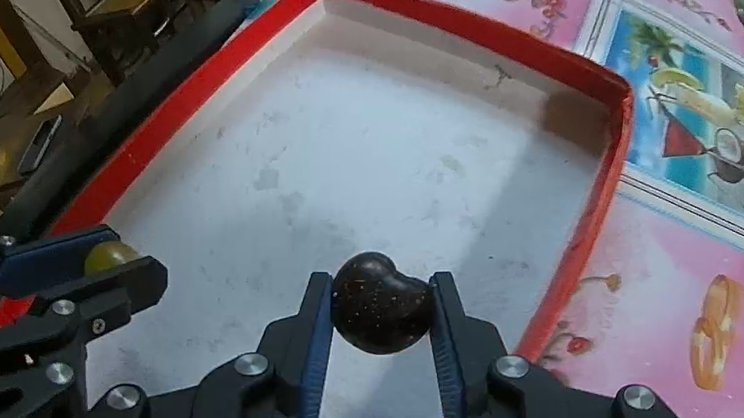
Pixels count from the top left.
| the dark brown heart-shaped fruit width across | 2.9cm. |
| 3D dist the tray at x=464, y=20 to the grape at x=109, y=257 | 19.5cm. |
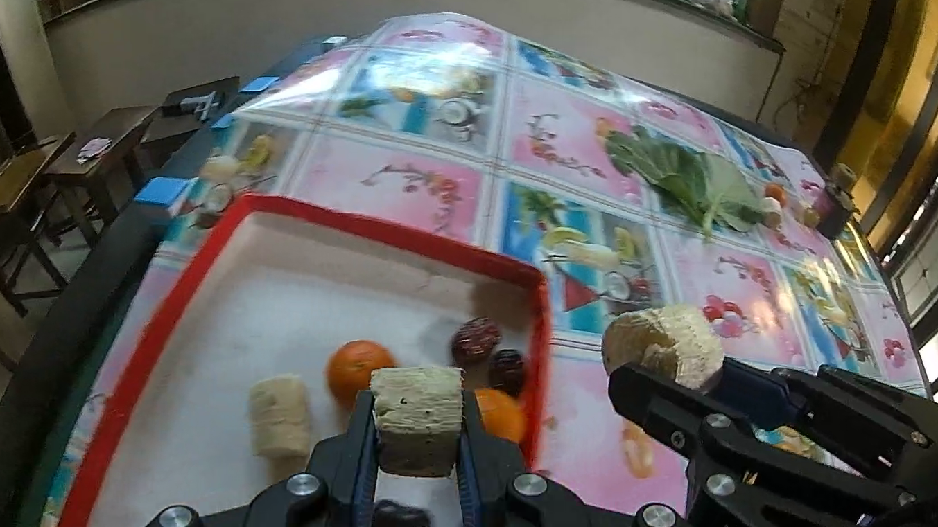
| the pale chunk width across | 2.2cm. |
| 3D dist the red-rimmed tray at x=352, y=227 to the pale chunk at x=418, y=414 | 16.7cm. |
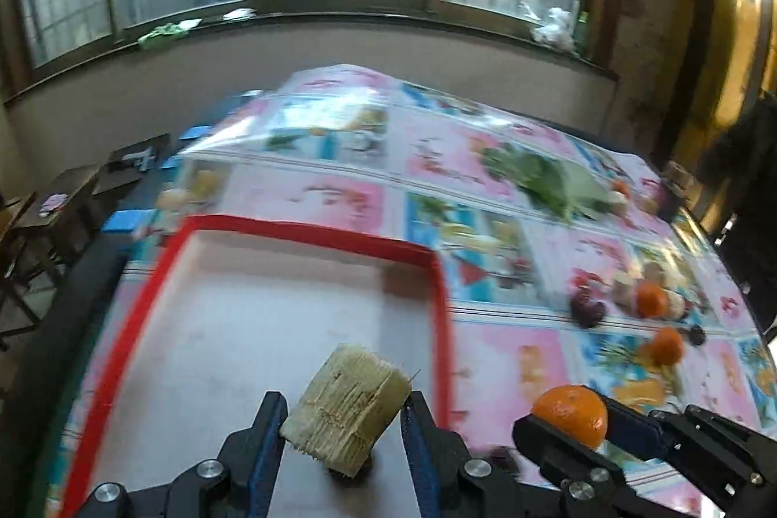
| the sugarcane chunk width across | 3.0cm. |
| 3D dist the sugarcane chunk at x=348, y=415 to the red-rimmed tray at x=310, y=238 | 17.4cm. |
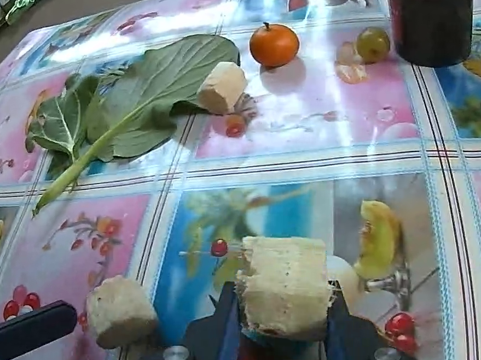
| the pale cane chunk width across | 2.9cm. |
